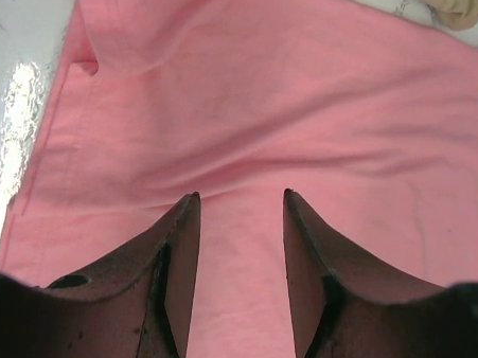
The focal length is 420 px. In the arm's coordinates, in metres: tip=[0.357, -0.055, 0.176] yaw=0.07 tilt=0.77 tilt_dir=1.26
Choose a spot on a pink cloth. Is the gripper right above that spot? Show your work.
Pink cloth: at (236, 89)
Spot straight below the gripper: (166, 138)
Error right in the image ≈ 0.054 m
Error up in the image ≈ 0.033 m
Image right, in the arm's axes = (cos(yaw), sin(yaw)) = (cos(0.07), sin(0.07)) = (0.998, 0.070)
Image up, in the arm's axes = (-sin(yaw), cos(yaw)) = (-0.070, 0.998)
Move = error right × image right + error up × image up = 0.054 × (0.998, 0.070) + 0.033 × (-0.070, 0.998) = (0.052, 0.037) m
New position = tip + move = (0.357, -0.055) + (0.052, 0.037) = (0.409, -0.018) m
Distance to move = √(0.052² + 0.037²) = 0.064 m
Lined up (within 0.02 m)? 0.064 ≥ 0.02, so no
